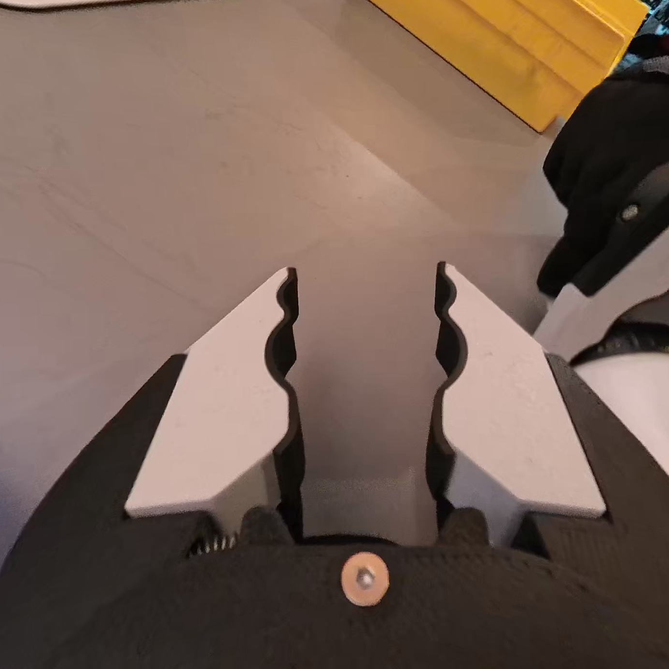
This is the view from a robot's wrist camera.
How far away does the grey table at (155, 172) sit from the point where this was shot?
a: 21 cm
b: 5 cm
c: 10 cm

a

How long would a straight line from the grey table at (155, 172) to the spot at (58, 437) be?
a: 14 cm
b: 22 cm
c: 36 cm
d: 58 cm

a

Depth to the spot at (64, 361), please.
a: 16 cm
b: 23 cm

a

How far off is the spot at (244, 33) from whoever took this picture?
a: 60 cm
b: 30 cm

b

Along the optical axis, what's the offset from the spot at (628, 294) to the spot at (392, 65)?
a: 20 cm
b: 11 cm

a

